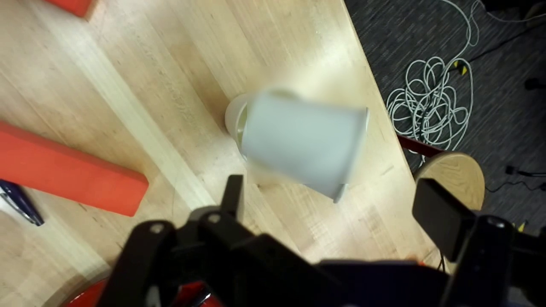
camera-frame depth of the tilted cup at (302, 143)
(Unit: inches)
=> 9.3 inches
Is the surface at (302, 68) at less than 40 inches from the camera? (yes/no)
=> yes
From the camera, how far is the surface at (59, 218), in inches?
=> 12.5 inches
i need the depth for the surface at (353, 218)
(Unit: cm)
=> 45.5 centimeters
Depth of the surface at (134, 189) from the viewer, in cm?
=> 29.9 centimeters
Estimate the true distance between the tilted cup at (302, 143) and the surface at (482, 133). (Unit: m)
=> 2.241 meters
